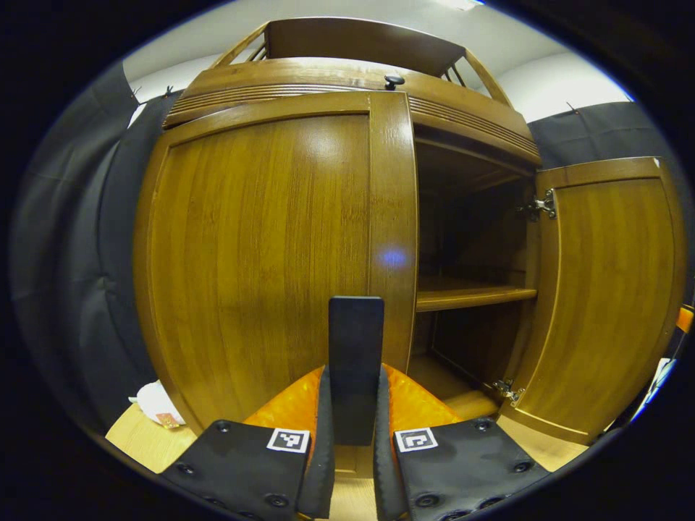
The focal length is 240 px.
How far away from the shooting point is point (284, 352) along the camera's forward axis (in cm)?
16.5

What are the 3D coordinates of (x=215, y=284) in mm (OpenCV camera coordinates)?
(-108, 21, 167)

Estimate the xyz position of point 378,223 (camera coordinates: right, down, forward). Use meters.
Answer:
(0.022, -0.029, 0.160)

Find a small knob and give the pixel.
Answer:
(394,79)

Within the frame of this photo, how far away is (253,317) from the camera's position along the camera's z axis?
0.17 meters

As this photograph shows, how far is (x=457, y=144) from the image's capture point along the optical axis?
0.23 m

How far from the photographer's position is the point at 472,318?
45.0 cm

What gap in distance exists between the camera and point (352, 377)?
122 mm

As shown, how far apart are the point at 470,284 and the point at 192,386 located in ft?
1.45

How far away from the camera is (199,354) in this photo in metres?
0.16

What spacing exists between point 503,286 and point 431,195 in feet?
1.14

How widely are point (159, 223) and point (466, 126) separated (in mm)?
371

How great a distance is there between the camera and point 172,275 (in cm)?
16.6

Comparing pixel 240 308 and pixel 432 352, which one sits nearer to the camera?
pixel 240 308

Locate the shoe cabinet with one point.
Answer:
[352, 73]

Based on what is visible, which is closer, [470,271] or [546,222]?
[546,222]

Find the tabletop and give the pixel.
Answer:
(136, 441)

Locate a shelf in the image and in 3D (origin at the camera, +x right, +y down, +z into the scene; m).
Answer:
(473, 294), at (0.163, 0.050, 0.267)

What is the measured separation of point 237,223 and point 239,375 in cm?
14.8

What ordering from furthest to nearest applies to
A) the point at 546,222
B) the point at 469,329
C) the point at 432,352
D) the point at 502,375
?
the point at 432,352, the point at 469,329, the point at 502,375, the point at 546,222

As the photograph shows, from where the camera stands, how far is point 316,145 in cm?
16.1
